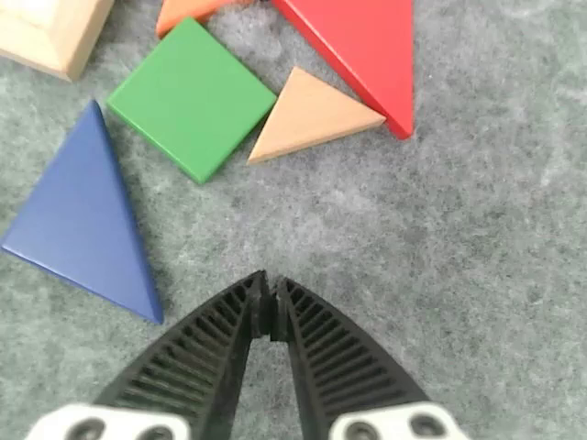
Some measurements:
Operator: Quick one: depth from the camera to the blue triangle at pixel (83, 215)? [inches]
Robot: The blue triangle at pixel (83, 215) sits about 4.6 inches away.
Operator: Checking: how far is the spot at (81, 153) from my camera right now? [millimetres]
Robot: Roughly 116 millimetres from the viewpoint.
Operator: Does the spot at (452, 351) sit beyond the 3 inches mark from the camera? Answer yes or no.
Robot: Yes
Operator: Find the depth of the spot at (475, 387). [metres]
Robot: 0.145 metres, roughly.
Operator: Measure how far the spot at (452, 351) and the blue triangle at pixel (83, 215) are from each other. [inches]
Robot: About 4.9 inches, straight-line.
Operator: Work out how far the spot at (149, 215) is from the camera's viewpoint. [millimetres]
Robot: 128 millimetres from the camera.
